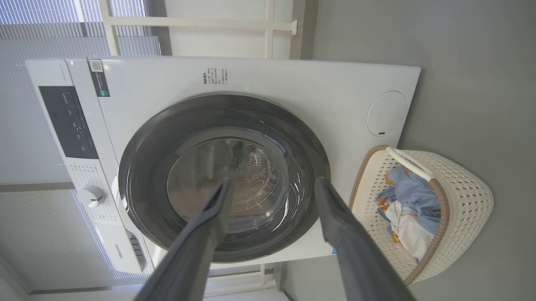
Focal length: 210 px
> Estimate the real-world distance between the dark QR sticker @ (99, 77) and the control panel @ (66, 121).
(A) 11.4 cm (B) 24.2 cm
A
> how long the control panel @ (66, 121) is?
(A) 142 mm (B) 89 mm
A
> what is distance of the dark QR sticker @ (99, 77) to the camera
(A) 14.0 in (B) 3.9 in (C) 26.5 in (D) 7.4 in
A
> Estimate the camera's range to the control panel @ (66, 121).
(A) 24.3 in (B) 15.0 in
B
